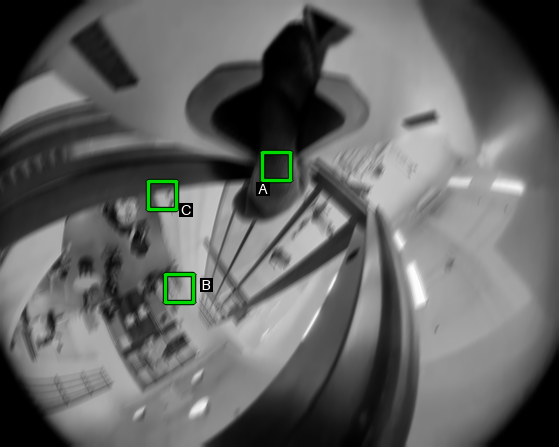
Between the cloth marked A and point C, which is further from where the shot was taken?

point C

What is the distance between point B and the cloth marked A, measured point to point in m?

8.29 m

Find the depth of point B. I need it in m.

5.60 m

